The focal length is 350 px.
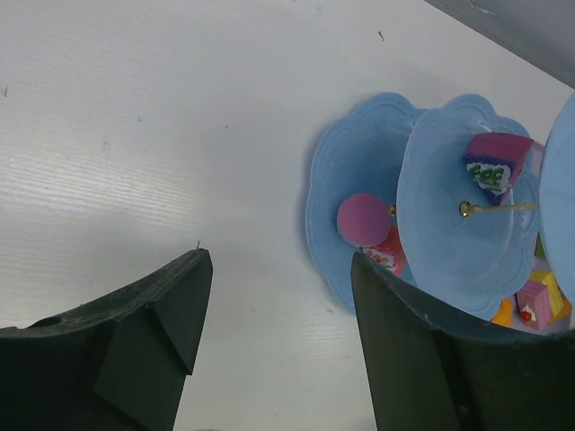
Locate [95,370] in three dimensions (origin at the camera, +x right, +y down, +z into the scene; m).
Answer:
(-0.035, 0.027, 0.063)

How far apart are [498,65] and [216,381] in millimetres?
558

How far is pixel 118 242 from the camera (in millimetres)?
290

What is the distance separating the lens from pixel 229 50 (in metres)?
0.329

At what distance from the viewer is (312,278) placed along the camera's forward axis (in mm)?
374

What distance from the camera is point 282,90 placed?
0.354 meters

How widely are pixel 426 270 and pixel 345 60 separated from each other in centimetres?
24.3

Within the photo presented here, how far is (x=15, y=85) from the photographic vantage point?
257mm

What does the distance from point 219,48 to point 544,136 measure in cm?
53.1

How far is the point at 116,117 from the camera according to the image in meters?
0.287

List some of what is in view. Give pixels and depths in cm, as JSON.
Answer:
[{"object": "stand", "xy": [350, 171], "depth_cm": 38.1}, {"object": "pink ball", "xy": [361, 220], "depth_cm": 35.7}, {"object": "purple cake", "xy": [496, 163], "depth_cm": 30.2}]

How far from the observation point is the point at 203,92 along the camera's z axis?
1.046 feet

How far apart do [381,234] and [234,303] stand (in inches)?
6.31

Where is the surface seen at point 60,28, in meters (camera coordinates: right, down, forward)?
(-0.178, -0.147, 0.269)

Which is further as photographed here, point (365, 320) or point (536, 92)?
point (536, 92)

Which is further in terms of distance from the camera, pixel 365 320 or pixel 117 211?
pixel 117 211

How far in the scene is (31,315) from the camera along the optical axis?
265 mm

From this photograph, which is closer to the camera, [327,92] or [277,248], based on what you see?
[277,248]
